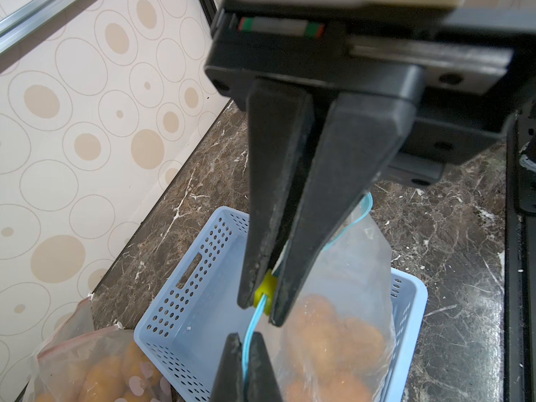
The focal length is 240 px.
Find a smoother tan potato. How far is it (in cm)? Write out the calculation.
Location: (102, 386)
Endpoints: (84, 381), (118, 397)
Apparent span = √((118 - 84)² + (397 - 381)²) = 38 px
True span ≈ 4.5 cm
Distance = focal length · true span / apparent span = 240 · 4.5 / 38 = 28.4 cm
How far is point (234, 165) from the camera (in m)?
0.655
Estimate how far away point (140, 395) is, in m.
0.313
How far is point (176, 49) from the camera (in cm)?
70.3
